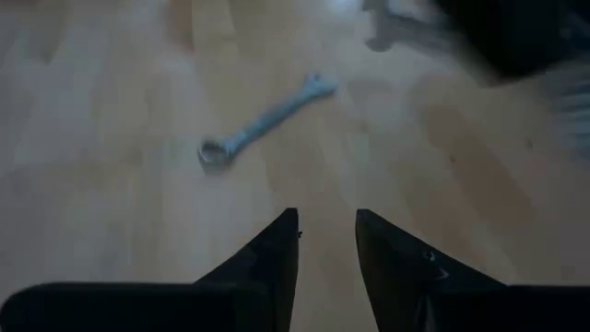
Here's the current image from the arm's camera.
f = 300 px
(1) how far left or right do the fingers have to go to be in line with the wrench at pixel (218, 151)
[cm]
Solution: Roughly 6.8 centimeters left.
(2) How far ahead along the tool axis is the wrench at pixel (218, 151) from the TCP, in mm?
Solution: 111 millimeters from the fingertips.
